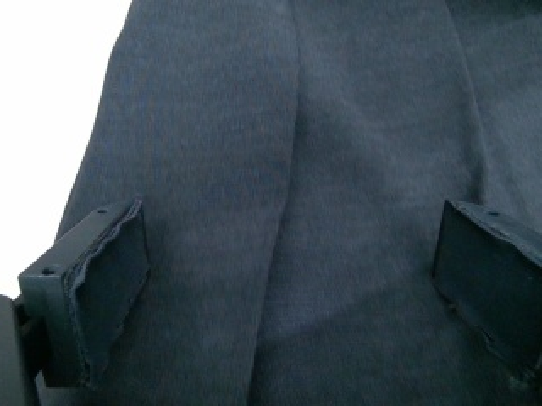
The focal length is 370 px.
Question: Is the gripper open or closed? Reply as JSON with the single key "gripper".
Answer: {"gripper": "open"}

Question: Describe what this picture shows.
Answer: A dark bluish-grey cloth with long creases or seams fills most of the view, with a dark gripper finger at each side and a bright white area at the upper left.

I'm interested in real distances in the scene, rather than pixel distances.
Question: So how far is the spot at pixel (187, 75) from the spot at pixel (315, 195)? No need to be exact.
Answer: 6cm

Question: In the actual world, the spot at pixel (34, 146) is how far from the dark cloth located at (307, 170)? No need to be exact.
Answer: 9cm

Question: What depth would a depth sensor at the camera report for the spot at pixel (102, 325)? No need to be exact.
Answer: 7cm

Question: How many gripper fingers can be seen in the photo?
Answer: Two gripper fingers can be seen.

